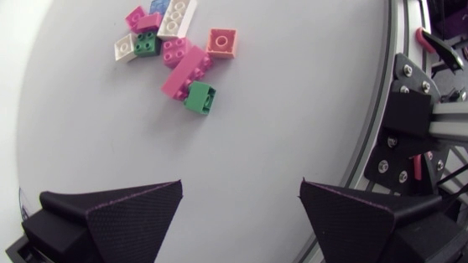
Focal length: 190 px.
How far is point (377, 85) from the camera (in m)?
0.195
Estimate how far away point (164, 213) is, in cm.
8.7
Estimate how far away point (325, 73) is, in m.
0.205
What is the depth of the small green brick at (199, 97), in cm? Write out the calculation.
True span ≈ 3.1 cm
Edges: (195, 110), (204, 82)
Span in the image = √((204 - 195)² + (110 - 82)²) = 29 px
Depth = focal length × true span / span in the image = 190 × 3.1 / 29 = 20.3 cm
